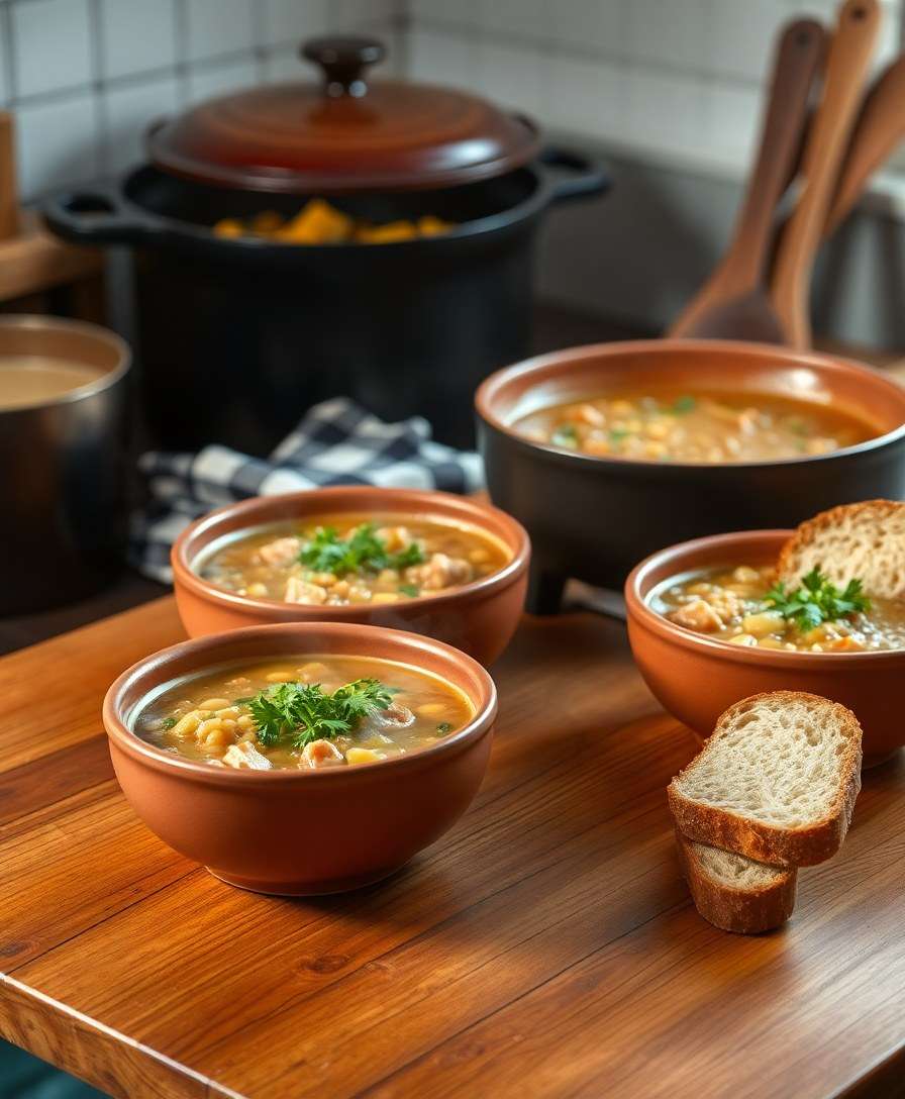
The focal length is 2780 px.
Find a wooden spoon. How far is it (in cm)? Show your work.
Location: (763, 197)
Opposite edges: (723, 337), (811, 21)
Apparent size = √((811 − 723)² + (337 − 21)²) = 328 px
True size ≈ 21.0 cm
Distance = focal length × true size ÷ apparent size = 2780 × 21.0 ÷ 328 = 178.0 cm
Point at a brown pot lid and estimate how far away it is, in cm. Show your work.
Location: (341, 133)
Opposite edges: (147, 139), (536, 129)
Apparent size = √((536 − 147)² + (139 − 129)²) = 389 px
True size ≈ 23.6 cm
Distance = focal length × true size ÷ apparent size = 2780 × 23.6 ÷ 389 = 168.7 cm
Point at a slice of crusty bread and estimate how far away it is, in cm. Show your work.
Location: (774, 781)
Opposite edges: (683, 831), (859, 729)
Apparent size = √((859 − 683)² + (831 − 729)²) = 203 px
True size ≈ 8.8 cm
Distance = focal length × true size ÷ apparent size = 2780 × 8.8 ÷ 203 = 120.5 cm
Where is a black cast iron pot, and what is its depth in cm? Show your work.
Location: (321, 301)
Opposite edges: (140, 314), (527, 284)
Apparent size = √((527 − 140)² + (314 − 284)²) = 388 px
True size ≈ 23.5 cm
Distance = focal length × true size ÷ apparent size = 2780 × 23.5 ÷ 388 = 168.4 cm
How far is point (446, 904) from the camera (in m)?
1.202
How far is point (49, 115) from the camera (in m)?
1.856
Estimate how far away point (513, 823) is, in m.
1.254
